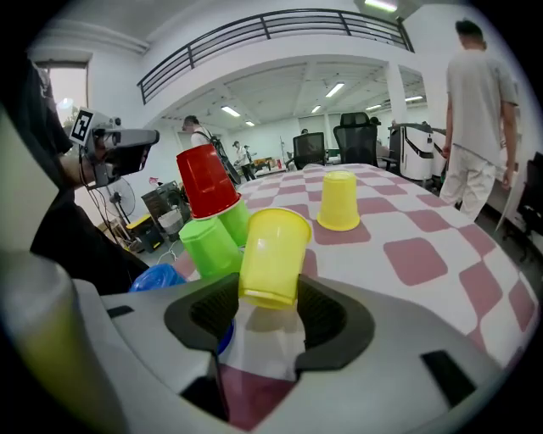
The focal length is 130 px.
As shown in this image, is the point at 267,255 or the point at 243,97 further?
the point at 243,97

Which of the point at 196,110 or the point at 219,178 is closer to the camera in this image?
the point at 219,178

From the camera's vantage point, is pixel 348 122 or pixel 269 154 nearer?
pixel 348 122

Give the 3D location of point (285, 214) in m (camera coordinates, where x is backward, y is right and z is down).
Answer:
(-0.118, 0.016, 0.002)

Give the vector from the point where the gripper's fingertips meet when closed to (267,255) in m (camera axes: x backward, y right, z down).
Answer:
(0.000, 0.006, -0.016)

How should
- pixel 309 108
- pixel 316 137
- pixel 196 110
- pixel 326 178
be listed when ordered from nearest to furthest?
pixel 326 178 < pixel 316 137 < pixel 196 110 < pixel 309 108

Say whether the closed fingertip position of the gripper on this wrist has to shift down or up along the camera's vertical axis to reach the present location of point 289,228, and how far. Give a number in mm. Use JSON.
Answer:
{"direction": "up", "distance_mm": 39}

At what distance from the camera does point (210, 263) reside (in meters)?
0.126

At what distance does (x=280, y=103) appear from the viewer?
3.905 m

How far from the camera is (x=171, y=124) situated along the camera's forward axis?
280.9 centimetres

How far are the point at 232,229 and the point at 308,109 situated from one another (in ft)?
21.903

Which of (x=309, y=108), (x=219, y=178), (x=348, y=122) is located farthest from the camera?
(x=309, y=108)

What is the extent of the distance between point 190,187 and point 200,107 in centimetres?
437.1

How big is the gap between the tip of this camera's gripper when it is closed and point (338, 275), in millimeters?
87

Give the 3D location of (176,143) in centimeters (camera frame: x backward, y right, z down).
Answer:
(-308.0, -277.2, -207.3)

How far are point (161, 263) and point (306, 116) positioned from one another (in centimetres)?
709.7

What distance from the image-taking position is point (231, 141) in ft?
16.815

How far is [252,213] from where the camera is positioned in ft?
0.991

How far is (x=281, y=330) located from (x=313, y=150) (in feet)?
6.753

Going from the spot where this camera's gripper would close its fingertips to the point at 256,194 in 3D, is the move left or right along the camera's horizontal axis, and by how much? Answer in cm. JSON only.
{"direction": "left", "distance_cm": 3.2}

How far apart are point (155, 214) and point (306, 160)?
2687 mm

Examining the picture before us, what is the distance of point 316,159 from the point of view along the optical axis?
69.72 inches

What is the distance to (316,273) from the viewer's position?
0.133 meters

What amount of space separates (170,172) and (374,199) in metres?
4.114

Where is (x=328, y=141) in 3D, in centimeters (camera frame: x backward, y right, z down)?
(-543.9, 293.4, -349.0)

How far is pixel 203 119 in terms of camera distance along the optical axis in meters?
3.652

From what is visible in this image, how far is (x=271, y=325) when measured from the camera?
9.6 centimetres
